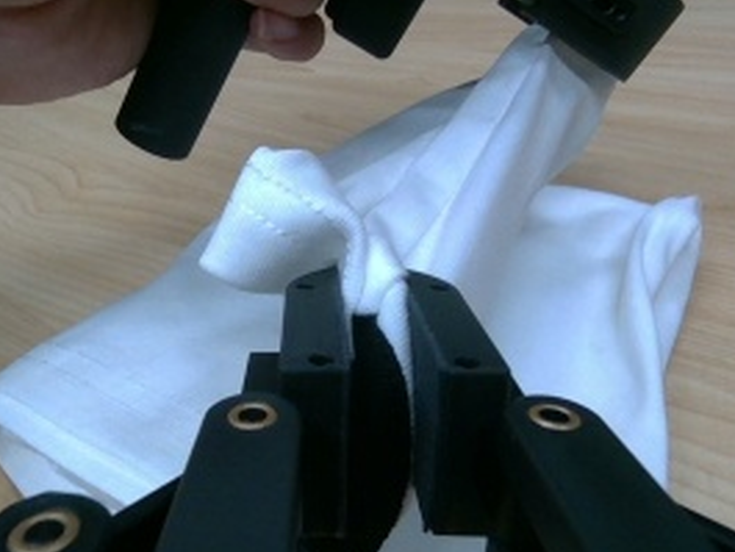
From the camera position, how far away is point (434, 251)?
134mm

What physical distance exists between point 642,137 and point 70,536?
284 millimetres

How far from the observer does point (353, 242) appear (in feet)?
0.375

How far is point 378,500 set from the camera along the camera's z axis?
0.275ft

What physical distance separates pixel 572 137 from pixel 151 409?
151 millimetres

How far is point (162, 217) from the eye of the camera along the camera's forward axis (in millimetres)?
278

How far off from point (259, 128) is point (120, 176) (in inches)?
3.16

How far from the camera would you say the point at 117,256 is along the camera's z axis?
0.258m

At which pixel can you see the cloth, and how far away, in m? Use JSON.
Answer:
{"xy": [556, 267], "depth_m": 0.201}

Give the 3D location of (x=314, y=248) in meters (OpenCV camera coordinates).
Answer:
(-0.010, -0.005, 0.116)

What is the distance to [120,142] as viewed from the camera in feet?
1.131

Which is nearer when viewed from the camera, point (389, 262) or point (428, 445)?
point (428, 445)

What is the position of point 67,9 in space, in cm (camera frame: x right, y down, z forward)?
(-6.9, -6.1, 13.2)

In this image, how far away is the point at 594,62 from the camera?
0.175 meters

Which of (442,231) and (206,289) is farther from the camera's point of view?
(206,289)

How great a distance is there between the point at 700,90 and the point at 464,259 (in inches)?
8.99

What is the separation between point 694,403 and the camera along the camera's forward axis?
0.571 ft

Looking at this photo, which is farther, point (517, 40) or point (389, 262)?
point (517, 40)
